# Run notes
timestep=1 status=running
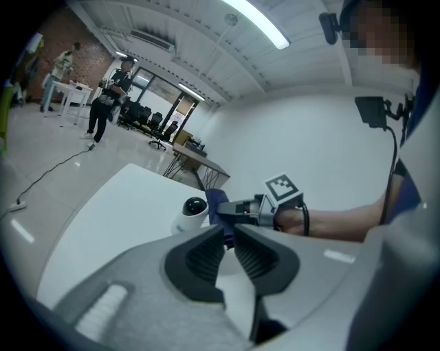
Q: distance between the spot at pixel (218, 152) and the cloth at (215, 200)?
about 2.20 m

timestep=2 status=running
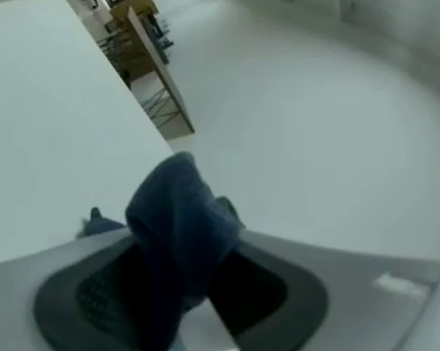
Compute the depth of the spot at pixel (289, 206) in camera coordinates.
about 1.16 m

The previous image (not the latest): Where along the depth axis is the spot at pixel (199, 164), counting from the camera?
about 2.93 m

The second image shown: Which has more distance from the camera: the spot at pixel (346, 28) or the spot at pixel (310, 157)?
the spot at pixel (346, 28)

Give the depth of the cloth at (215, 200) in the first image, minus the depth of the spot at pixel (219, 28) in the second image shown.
-2.25 m

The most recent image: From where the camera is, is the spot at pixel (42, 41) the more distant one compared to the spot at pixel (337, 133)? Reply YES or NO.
NO

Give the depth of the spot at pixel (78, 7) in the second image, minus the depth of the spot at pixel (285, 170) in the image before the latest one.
0.63 m

